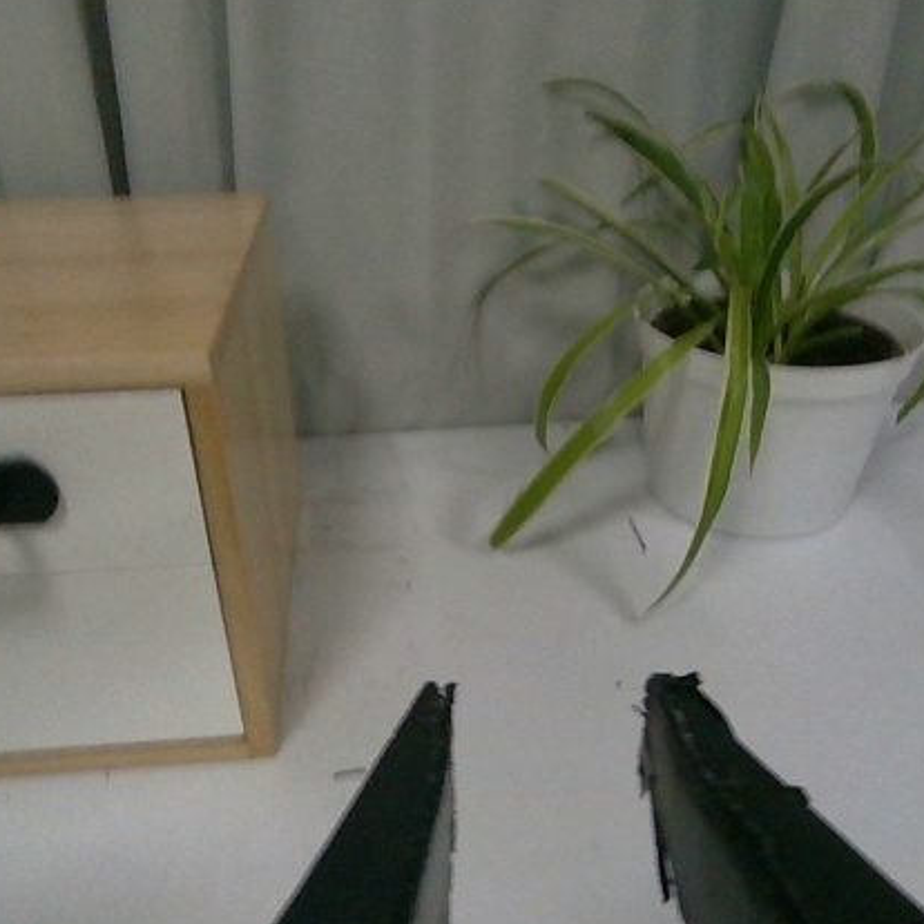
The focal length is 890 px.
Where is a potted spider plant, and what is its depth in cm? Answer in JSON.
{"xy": [780, 309], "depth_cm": 56.3}
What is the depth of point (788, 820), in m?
0.07
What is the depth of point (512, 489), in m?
0.65
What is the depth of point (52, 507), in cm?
34.0
